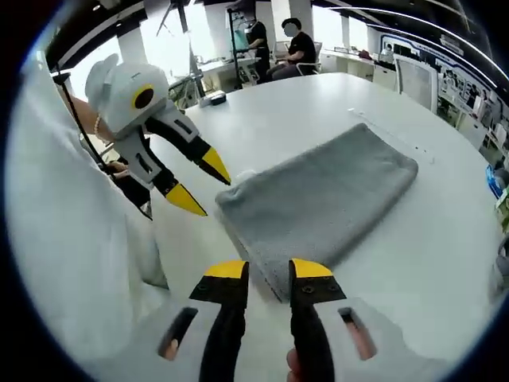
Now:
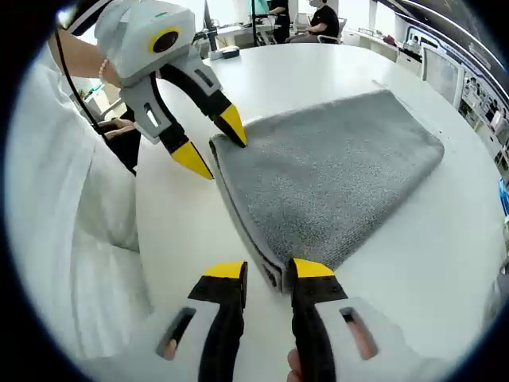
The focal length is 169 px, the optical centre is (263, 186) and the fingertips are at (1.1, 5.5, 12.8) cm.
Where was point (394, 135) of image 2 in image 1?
[368, 169]
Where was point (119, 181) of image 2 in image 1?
[144, 229]
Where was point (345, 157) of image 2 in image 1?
[325, 199]
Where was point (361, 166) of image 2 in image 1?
[339, 204]
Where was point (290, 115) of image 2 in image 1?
[277, 170]
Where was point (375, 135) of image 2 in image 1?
[351, 173]
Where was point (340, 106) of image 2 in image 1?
[319, 153]
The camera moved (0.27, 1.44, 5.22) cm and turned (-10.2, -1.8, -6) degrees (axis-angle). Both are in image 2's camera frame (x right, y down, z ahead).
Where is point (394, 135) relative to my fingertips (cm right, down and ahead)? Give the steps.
Same point in image 1: (368, 169)
Lens distortion: too large to triangulate
Depth ≈ 18.0 cm
Right of the camera ≈ 18.9 cm
Down from the camera ≈ -7.3 cm
From the fingertips = (right, down, depth) - fingertips = (18.9, -7.3, 18.0) - (1.1, 5.5, 12.8) = (17.8, -12.8, 5.2) cm
Between the fingers? no
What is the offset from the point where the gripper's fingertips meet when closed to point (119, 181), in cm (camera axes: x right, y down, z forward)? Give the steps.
Same point in image 1: (144, 229)
Lens distortion: too large to triangulate
Depth ≈ 15.9 cm
Right of the camera ≈ -18.6 cm
Down from the camera ≈ -0.5 cm
From the fingertips = (right, down, depth) - fingertips = (-18.6, -0.5, 15.9) - (1.1, 5.5, 12.8) = (-19.7, -6.0, 3.1) cm
Between the fingers? no
